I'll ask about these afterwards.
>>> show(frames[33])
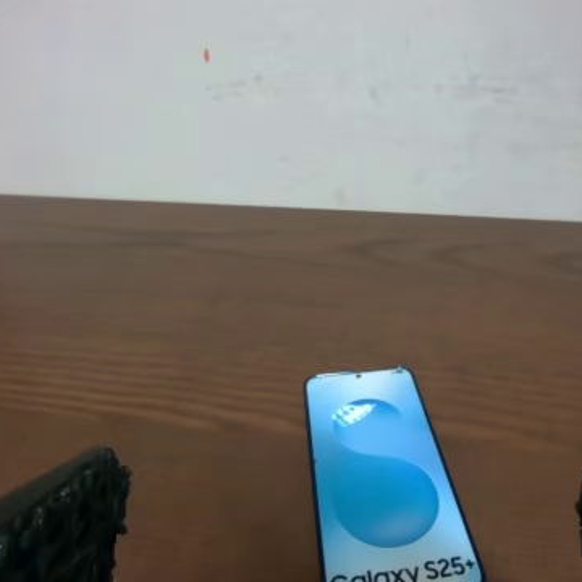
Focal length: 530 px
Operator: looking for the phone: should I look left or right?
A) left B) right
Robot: B
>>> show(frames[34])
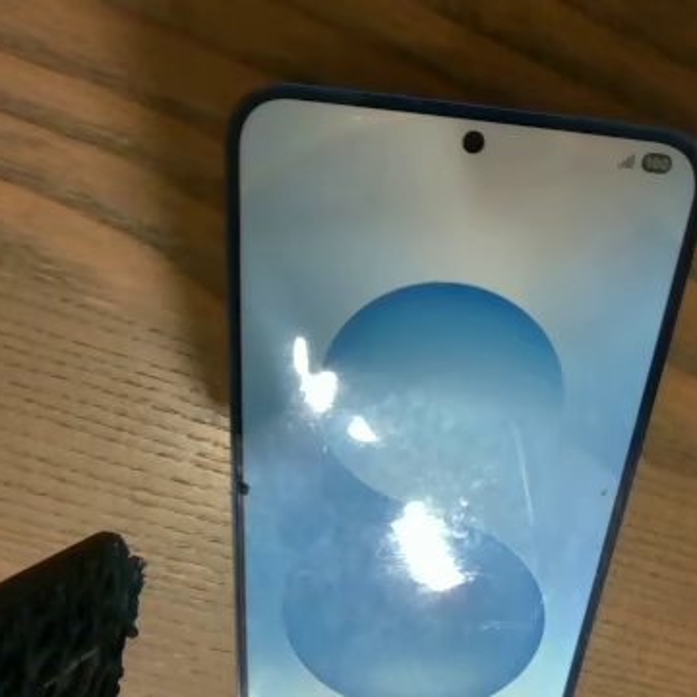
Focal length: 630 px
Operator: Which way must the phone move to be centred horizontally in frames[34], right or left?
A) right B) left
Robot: B
